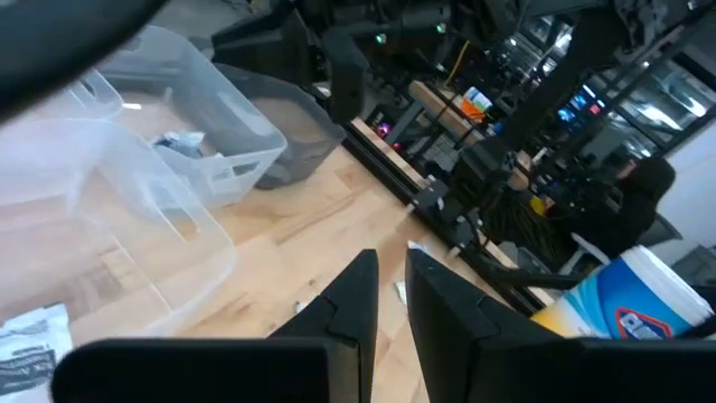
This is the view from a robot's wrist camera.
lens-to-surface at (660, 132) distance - 336 centimeters
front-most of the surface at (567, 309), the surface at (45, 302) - the surface at (45, 302)
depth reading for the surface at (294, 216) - 43 centimeters
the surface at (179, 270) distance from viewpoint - 29 centimeters
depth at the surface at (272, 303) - 32 centimeters
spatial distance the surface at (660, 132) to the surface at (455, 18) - 410 centimeters
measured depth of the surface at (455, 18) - 34 centimeters
